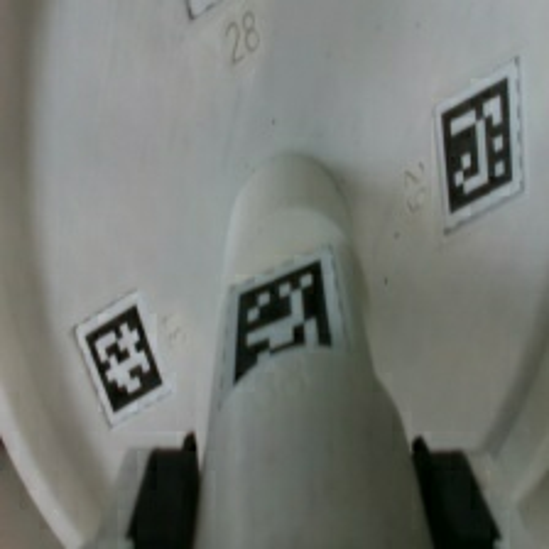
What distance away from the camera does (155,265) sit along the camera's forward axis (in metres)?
0.133

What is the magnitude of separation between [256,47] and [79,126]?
57mm

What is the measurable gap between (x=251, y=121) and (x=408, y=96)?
0.161ft

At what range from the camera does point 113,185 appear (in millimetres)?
126

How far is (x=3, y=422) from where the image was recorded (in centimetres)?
13.0

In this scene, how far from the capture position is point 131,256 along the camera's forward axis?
0.434 ft

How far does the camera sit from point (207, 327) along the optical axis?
140mm

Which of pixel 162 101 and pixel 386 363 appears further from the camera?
pixel 386 363

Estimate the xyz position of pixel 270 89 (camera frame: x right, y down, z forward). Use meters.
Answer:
(-0.002, -0.031, 0.120)

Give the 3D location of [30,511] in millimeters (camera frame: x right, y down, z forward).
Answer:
(-91, 50, 141)

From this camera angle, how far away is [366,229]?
0.132m

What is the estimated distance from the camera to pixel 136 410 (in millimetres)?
148

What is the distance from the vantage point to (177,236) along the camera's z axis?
0.131 m

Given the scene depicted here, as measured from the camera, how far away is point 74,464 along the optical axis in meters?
0.148

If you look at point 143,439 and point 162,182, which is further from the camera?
point 143,439

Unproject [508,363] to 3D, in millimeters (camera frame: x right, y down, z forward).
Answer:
(86, 20, 145)

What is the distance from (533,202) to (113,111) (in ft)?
0.450

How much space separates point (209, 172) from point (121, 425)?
6.8 cm

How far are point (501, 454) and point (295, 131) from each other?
0.107 metres
